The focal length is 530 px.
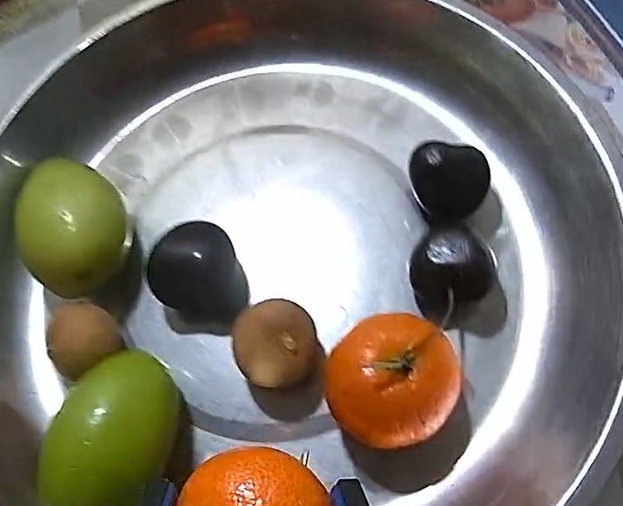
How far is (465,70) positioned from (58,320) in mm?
166

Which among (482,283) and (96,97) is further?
(96,97)

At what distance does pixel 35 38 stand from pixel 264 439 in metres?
0.237

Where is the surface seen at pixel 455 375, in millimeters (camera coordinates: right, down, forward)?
(39, 31, 134)

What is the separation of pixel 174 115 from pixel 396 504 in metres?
0.165

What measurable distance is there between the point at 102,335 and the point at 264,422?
0.057 meters

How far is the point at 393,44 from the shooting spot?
194mm

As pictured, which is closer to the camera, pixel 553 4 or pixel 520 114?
pixel 520 114

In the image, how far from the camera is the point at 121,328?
0.561 feet

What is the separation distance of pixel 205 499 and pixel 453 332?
0.319 feet

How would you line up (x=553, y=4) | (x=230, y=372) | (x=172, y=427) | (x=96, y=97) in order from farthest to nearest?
(x=553, y=4) → (x=96, y=97) → (x=230, y=372) → (x=172, y=427)

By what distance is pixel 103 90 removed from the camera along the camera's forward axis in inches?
7.74

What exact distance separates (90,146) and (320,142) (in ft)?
0.299

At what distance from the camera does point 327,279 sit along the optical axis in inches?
6.81

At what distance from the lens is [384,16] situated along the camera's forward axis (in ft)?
0.623

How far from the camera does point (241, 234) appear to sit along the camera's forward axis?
7.17 inches

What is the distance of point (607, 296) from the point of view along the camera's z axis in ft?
0.458

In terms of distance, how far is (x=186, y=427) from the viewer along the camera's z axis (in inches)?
6.17

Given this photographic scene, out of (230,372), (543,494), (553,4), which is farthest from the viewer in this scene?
(553,4)

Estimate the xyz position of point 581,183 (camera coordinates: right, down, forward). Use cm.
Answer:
(8.7, -2.6, 15.5)

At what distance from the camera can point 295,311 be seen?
149mm

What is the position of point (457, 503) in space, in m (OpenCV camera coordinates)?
(0.045, 0.071, 0.138)

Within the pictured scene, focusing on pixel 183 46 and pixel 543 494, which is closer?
pixel 543 494
